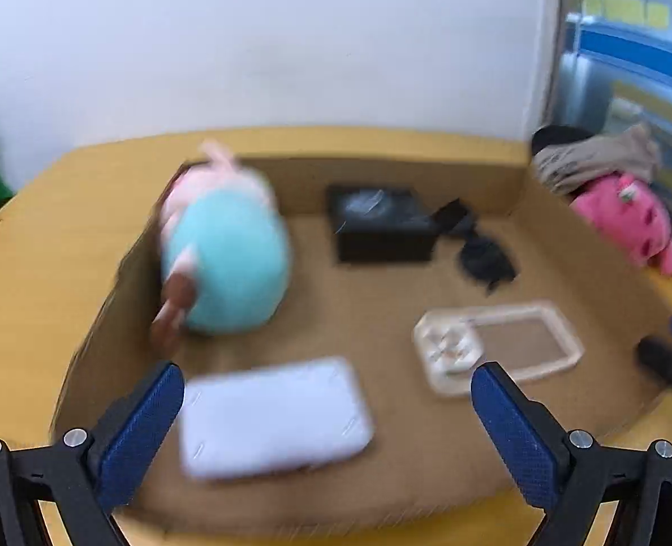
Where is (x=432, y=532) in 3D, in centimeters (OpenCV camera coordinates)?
(5.7, 15.3, 15.7)

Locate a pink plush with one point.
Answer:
(626, 216)

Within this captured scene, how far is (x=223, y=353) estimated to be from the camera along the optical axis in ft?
0.815

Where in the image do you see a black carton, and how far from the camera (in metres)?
[381,223], 0.332 metres

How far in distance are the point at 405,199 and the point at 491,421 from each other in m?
0.315

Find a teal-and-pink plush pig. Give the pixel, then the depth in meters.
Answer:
[225,257], 0.208 meters

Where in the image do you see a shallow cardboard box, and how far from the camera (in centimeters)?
(548,233), 38.7 centimeters

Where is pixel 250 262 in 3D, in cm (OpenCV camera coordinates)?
(-5.4, -0.6, 21.5)

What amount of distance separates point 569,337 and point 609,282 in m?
0.084

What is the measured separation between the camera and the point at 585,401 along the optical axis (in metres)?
0.222

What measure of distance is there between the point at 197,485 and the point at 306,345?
0.134 metres

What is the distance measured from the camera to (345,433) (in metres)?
0.179

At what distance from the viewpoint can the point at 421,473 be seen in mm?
186

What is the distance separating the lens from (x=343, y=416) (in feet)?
0.617

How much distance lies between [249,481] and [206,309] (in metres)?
0.112

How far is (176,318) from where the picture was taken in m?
0.205

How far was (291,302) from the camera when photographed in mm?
299

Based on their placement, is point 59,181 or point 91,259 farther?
point 59,181

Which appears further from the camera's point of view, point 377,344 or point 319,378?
point 377,344

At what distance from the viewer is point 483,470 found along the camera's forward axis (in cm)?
18.5

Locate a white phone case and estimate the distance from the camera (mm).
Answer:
[502,344], 274 mm

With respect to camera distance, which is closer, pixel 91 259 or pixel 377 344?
pixel 377 344
